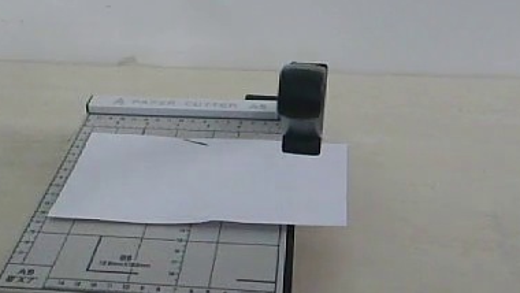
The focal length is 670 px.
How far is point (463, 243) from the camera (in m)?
0.478
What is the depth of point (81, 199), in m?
0.475
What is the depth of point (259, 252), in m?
0.426
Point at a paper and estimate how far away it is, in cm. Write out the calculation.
Pixel: (138, 178)
Endpoints: (70, 175), (345, 187)
Size in pixels = √((345 − 70)² + (187 − 175)²) = 275 px
Actual size ≈ 20.0 cm
Depth = focal length × actual size ÷ size in pixels = 670 × 20.0 ÷ 275 = 48.7 cm
